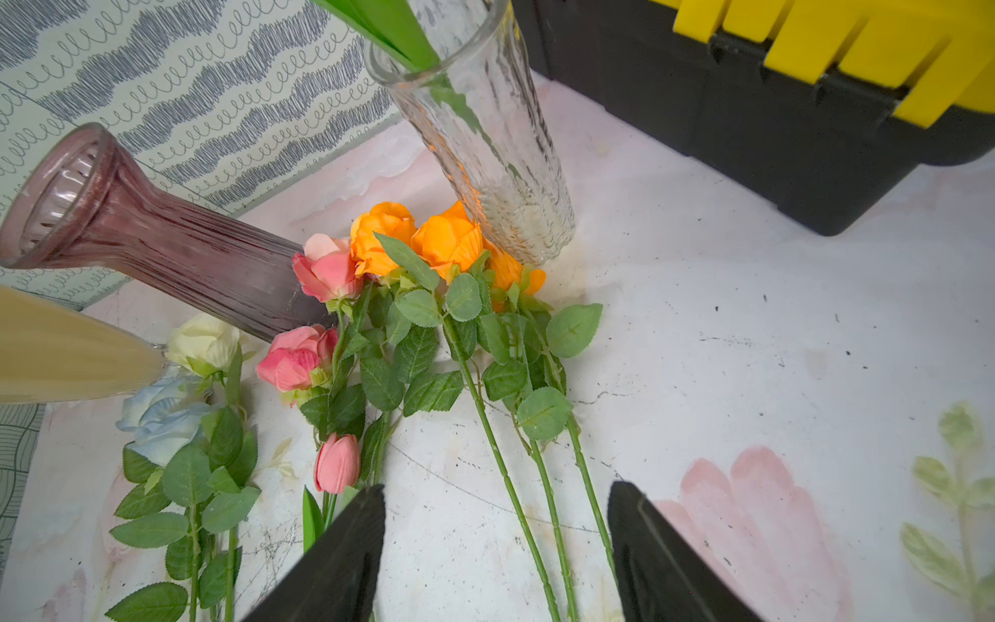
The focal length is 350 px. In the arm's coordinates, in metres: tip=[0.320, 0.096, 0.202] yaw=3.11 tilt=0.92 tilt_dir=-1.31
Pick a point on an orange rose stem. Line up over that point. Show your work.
Orange rose stem: at (447, 322)
Going straight down, the gripper lands at: (580, 480)
Offset right in the picture ≈ -0.100 m
Offset up in the picture ≈ 0.114 m
Picture right, in the arm's axes = (cos(yaw), sin(yaw)) = (cos(3.11), sin(3.11)) = (-1.000, 0.032)
Picture up, in the arm's axes = (-sin(yaw), cos(yaw)) = (-0.032, -1.000)
Move = offset right × picture right + offset up × picture up = -0.100 × (-1.000, 0.032) + 0.114 × (-0.032, -1.000) = (0.096, -0.117) m
New position = tip + move = (0.320, 0.096) + (0.096, -0.117) = (0.416, -0.021) m
Length of the move = √(0.096² + (-0.117)²) = 0.151 m
Lined up already (within 0.02 m)? 0.151 ≥ 0.02, so no
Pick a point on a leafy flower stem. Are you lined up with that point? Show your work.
Leafy flower stem: at (233, 532)
Going straight down, the gripper lands at: (580, 480)
Offset right in the picture ≈ -0.353 m
Offset up in the picture ≈ -0.052 m
Picture right, in the arm's axes = (cos(yaw), sin(yaw)) = (cos(3.11), sin(3.11)) = (-1.000, 0.032)
Picture up, in the arm's axes = (-sin(yaw), cos(yaw)) = (-0.032, -1.000)
Move = offset right × picture right + offset up × picture up = -0.353 × (-1.000, 0.032) + (-0.052) × (-0.032, -1.000) = (0.355, 0.041) m
New position = tip + move = (0.320, 0.096) + (0.355, 0.041) = (0.675, 0.137) m
Length of the move = √(0.355² + 0.041²) = 0.357 m
Lined up (within 0.02 m)? 0.357 ≥ 0.02, so no
